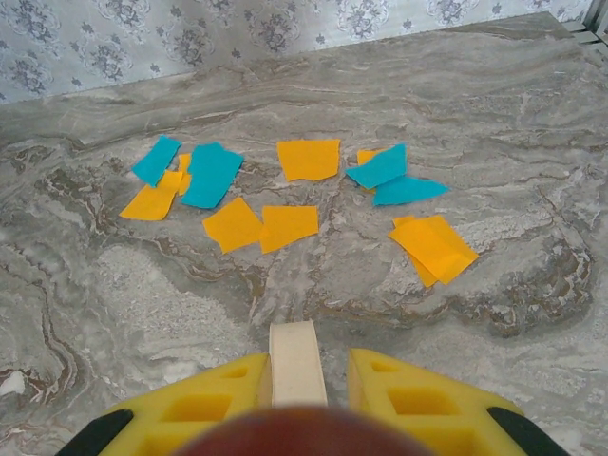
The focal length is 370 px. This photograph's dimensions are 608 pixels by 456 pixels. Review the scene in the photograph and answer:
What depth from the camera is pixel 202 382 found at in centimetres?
7.4

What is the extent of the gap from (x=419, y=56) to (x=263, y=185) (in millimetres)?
271

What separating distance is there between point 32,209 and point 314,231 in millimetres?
311

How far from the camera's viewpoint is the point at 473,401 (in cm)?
6.4

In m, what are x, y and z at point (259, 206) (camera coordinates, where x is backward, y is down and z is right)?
(-0.354, -0.021, -0.043)

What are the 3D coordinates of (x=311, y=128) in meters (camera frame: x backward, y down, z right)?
(-0.410, -0.110, 0.006)

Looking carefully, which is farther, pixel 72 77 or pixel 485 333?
pixel 72 77

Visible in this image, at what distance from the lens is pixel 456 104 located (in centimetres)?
40.0

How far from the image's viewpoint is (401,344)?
10.23 inches

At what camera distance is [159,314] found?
300 millimetres

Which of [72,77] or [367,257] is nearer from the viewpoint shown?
[367,257]

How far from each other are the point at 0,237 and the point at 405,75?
480 millimetres

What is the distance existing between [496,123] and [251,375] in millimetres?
388

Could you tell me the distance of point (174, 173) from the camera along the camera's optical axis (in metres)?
0.395

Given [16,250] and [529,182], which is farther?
[16,250]

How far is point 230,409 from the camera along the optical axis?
0.210ft

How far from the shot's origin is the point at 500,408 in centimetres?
6.2
